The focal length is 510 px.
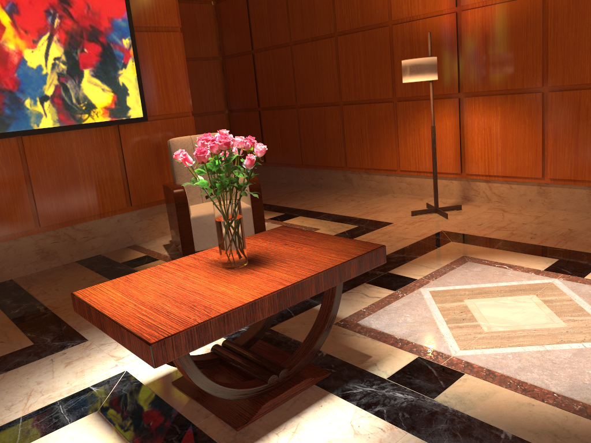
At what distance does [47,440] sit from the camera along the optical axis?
6.65 feet

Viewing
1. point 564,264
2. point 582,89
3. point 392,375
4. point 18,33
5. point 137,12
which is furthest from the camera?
point 137,12

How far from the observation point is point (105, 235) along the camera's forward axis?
4.63 meters

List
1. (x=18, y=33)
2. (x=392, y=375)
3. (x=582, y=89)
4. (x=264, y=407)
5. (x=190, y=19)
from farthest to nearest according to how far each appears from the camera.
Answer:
(x=190, y=19)
(x=582, y=89)
(x=18, y=33)
(x=392, y=375)
(x=264, y=407)

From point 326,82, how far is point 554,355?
15.1 ft

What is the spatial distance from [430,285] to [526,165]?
2126 mm

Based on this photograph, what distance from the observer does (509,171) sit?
479 centimetres

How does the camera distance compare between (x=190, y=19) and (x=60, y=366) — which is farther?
(x=190, y=19)

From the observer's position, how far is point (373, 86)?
5.76m

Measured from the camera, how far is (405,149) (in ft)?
18.4

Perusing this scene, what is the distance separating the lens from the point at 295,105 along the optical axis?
6815 millimetres

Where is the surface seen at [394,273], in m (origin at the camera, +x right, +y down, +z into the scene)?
(0.67, 0.49, 3.45)

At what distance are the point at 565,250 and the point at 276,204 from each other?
3.21 m

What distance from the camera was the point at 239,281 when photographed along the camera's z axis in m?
2.05

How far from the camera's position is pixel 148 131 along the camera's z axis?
15.7 feet

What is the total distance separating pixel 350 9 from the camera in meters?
5.78

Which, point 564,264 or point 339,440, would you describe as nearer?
point 339,440

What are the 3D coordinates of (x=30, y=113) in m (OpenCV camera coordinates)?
(-2.09, -0.69, 4.04)

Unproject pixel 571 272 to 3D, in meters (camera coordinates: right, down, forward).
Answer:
(1.71, 0.44, 3.17)

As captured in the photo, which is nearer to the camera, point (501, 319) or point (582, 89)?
point (501, 319)

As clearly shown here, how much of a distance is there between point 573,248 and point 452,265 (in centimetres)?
88

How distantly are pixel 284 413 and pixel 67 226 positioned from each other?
308 cm

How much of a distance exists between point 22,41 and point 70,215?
1.43 metres
